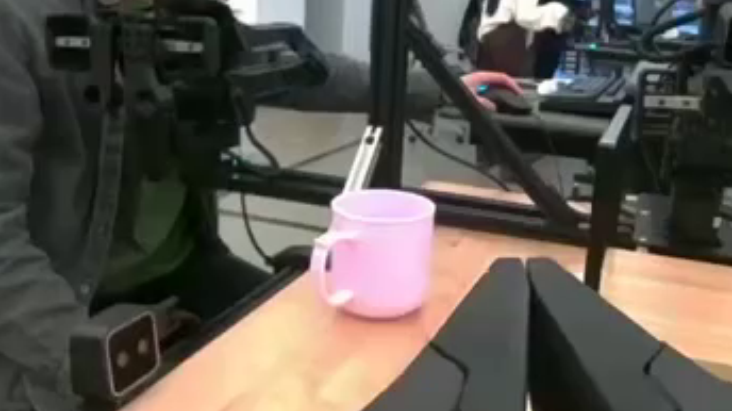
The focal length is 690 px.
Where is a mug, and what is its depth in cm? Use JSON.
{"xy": [371, 256], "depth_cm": 55.1}
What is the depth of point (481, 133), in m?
0.80
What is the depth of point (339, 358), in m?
0.50
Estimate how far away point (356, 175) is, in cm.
80.2
